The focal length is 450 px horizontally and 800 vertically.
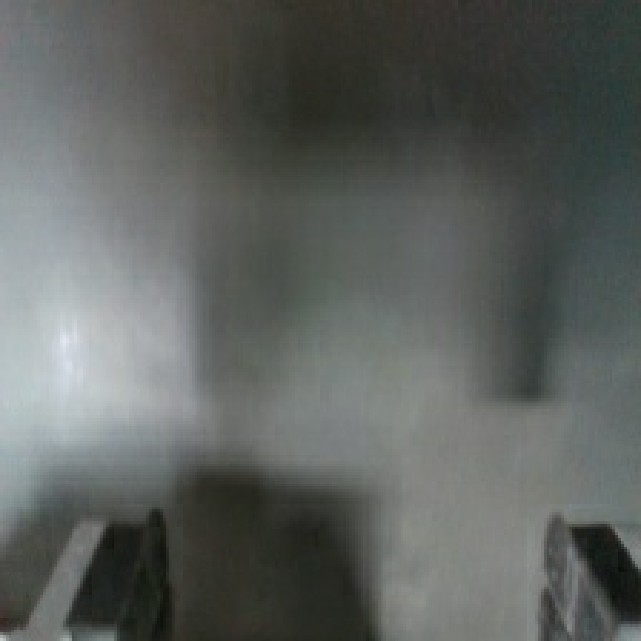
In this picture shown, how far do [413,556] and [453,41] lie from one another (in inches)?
2.55

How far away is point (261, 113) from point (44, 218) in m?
0.045

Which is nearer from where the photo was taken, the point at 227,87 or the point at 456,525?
the point at 227,87

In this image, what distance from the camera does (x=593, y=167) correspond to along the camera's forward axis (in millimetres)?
85

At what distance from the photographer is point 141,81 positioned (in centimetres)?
8.3

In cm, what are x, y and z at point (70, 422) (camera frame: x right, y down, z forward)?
(-5.6, 1.3, 10.0)

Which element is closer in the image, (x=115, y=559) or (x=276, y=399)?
(x=115, y=559)

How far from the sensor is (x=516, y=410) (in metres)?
0.097

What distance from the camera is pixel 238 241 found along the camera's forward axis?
3.53 inches

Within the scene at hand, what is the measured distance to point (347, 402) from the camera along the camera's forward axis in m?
0.097

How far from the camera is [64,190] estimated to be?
0.088 m

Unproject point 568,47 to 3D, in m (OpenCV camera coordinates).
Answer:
(0.043, -0.027, 0.080)

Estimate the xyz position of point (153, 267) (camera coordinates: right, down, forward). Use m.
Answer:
(-0.035, -0.005, 0.091)

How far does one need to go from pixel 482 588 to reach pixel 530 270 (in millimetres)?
46

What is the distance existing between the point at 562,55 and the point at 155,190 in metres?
0.076

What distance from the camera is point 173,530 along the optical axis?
10.6cm

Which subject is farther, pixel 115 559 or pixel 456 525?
pixel 456 525

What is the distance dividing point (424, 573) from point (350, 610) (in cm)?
1.9

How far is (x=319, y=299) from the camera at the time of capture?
92 millimetres

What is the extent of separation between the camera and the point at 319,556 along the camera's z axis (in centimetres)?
10.7
